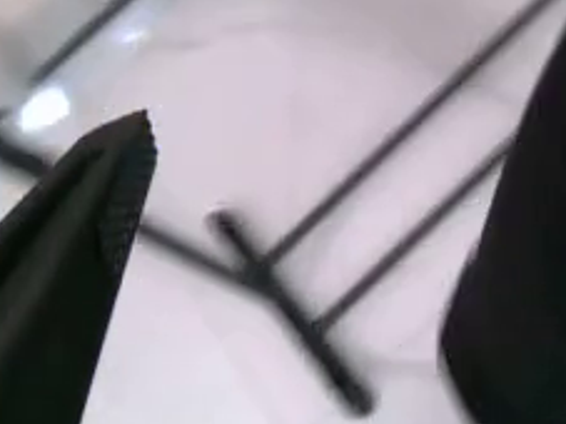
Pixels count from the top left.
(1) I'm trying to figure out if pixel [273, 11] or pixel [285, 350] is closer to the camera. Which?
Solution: pixel [285, 350]
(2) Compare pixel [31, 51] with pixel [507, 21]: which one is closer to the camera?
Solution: pixel [507, 21]
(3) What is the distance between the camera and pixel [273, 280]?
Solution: 4.0 ft
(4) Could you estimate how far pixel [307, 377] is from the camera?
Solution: 3.8 ft
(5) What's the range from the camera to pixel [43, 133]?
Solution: 5.3 ft
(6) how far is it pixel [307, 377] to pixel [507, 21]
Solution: 2.0 ft
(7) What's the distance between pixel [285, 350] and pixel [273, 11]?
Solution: 2.0 ft
